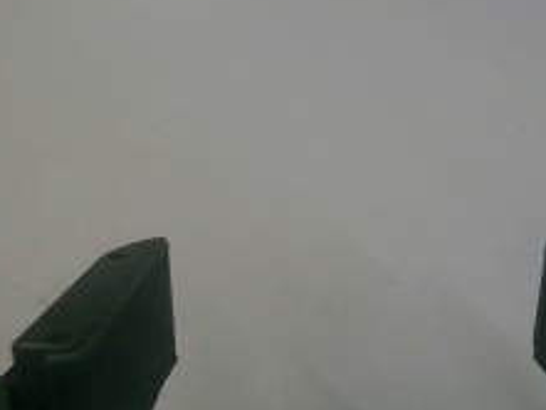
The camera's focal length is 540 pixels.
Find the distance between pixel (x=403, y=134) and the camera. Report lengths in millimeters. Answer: Around 215mm.
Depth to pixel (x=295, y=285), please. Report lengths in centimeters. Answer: Around 16.1cm.
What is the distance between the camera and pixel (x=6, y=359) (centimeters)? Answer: Around 14.1cm.
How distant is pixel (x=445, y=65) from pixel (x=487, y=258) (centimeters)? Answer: Around 11.5cm.
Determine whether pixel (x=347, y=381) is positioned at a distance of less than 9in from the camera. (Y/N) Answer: Y.
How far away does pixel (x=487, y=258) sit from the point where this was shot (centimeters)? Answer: Around 17.1cm.
